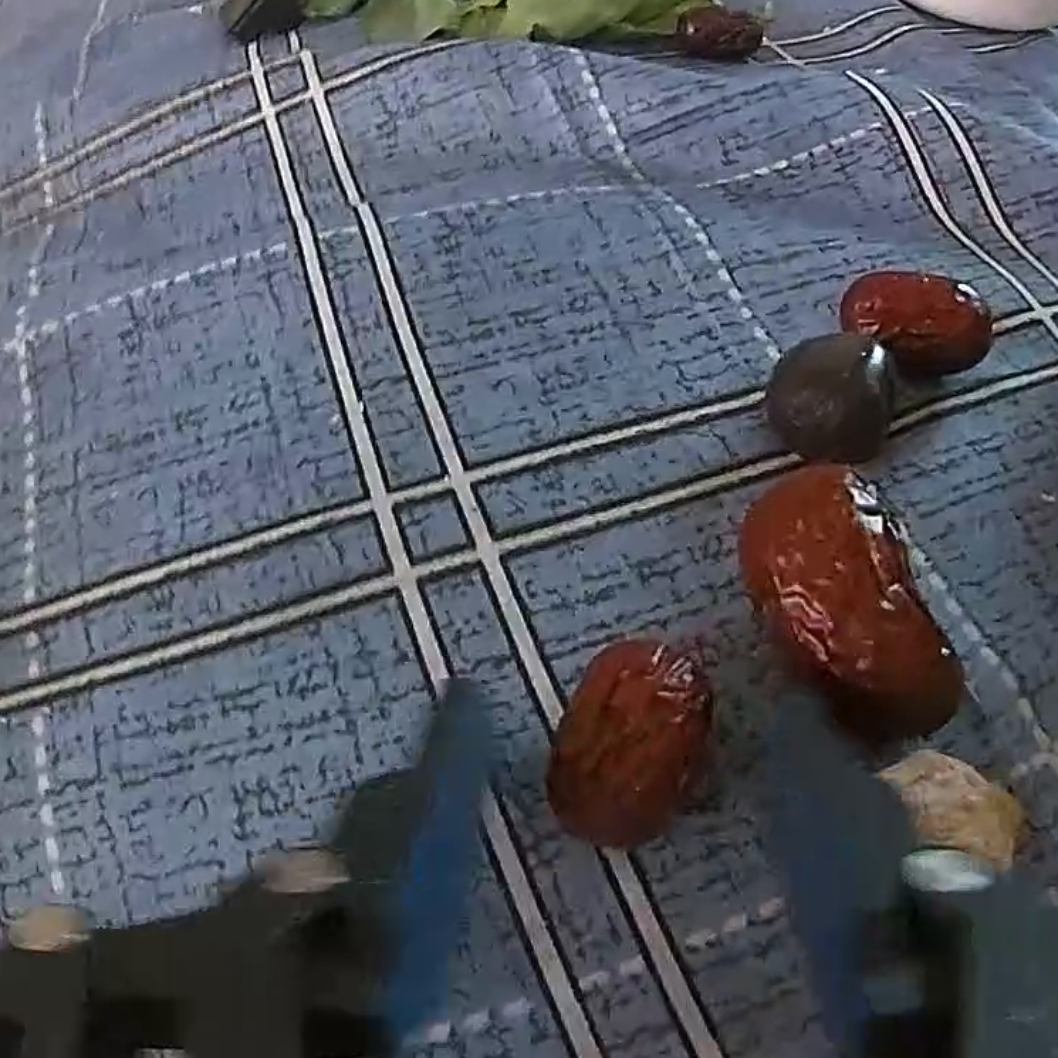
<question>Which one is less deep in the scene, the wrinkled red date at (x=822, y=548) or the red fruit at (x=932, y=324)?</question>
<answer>The wrinkled red date</answer>
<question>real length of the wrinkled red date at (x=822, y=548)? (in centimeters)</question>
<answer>4.3cm</answer>
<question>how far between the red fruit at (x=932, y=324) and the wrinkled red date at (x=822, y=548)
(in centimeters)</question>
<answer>6.8cm</answer>
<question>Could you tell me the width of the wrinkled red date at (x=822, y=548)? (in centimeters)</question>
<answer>2.2cm</answer>
